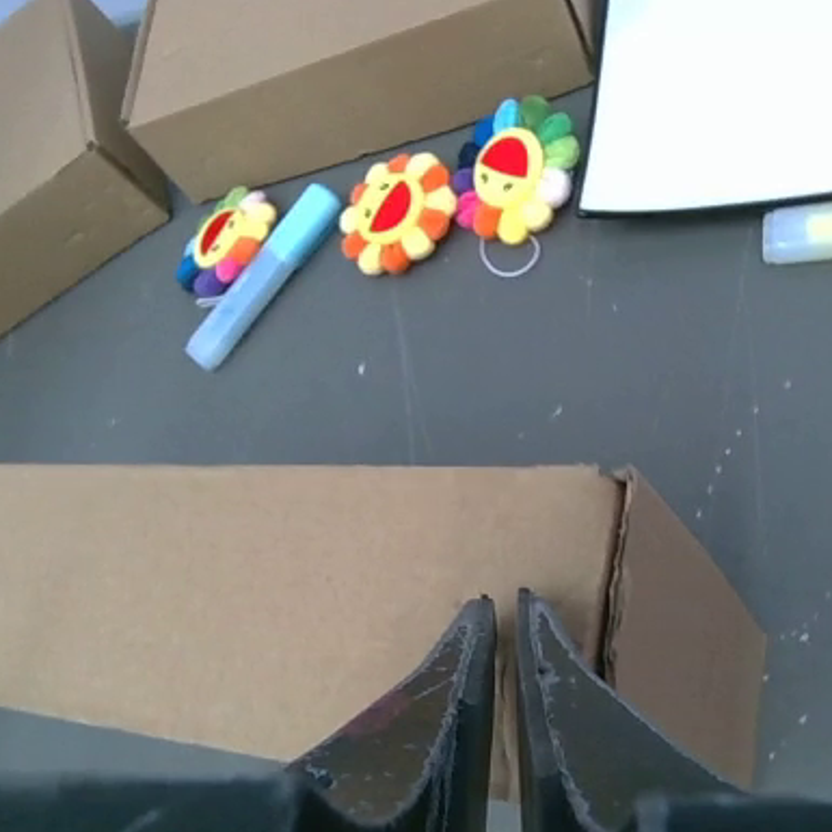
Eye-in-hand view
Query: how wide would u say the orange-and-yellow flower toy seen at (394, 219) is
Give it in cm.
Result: 6.6 centimeters.
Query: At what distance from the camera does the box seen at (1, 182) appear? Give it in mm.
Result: 501 millimeters.
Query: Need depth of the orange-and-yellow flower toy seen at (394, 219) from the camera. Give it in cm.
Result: 42.6 centimeters.
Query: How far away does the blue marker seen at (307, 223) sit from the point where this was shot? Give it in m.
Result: 0.454 meters.
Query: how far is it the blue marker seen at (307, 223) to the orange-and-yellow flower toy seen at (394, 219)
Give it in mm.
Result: 58 millimeters.
